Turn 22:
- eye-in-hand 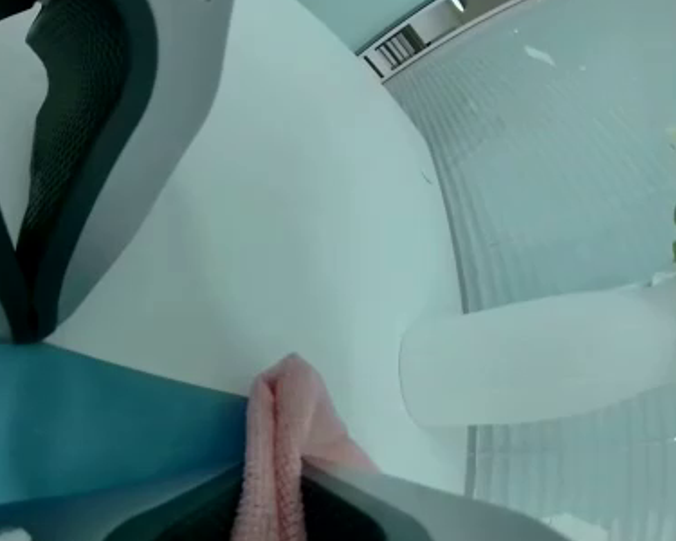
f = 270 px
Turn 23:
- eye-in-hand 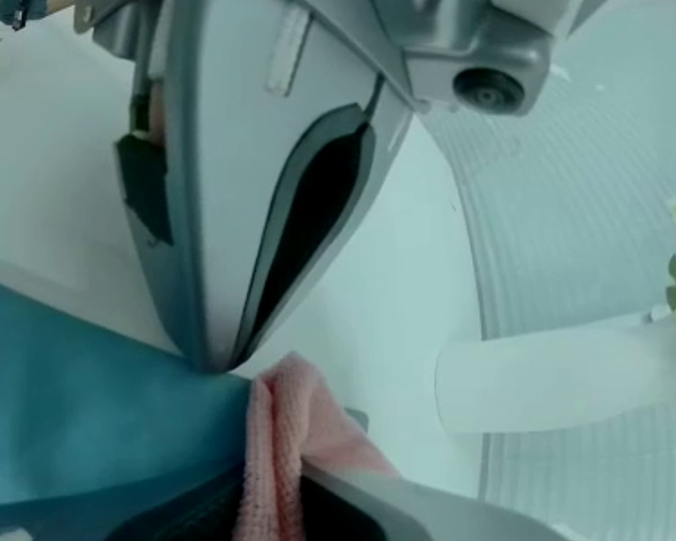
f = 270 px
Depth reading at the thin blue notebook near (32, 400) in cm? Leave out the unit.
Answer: 4.2
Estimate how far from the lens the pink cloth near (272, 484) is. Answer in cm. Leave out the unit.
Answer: 7.6
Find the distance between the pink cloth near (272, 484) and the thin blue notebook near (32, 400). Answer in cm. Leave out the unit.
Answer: 8.6
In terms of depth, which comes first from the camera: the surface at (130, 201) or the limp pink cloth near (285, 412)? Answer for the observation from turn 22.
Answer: surface at (130, 201)
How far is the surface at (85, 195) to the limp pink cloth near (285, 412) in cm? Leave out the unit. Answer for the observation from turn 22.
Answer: 10.3
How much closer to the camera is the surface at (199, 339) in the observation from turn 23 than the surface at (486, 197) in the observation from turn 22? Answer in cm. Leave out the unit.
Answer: 50.4
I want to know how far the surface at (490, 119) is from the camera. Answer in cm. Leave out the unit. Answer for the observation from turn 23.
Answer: 82.9
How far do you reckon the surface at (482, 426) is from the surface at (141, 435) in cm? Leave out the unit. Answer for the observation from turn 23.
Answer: 28.7
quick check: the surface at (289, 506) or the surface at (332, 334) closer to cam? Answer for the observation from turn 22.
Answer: surface at (289, 506)
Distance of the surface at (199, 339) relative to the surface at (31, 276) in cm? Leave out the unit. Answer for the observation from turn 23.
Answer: 6.9
